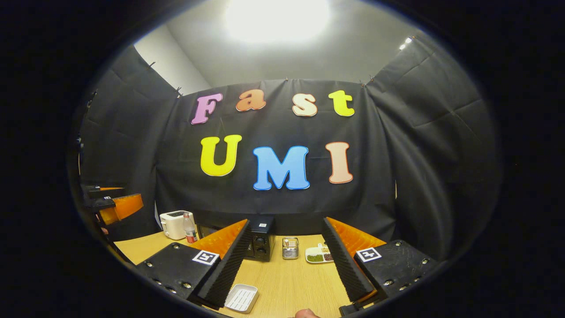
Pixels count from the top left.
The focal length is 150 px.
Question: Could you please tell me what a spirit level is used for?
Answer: Checking whether a surface is level

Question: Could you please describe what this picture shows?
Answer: A fisheye view shows gripper jaws over a table with a few small objects, in front of a black cloth backdrop decorated with colourful letters spelling "Fast UMI".

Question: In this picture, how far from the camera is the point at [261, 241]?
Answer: Around 45.8 cm

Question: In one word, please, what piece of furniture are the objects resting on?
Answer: Table

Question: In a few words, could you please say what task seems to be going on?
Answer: Tabletop object handling with grippers

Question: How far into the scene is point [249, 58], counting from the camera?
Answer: Around 140.7 cm

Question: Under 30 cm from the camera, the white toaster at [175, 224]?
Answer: No

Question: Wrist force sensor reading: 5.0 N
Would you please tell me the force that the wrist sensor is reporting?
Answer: The wrist sensor is reporting a force of 5.0 N.

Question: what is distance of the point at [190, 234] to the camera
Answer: Around 48.9 cm

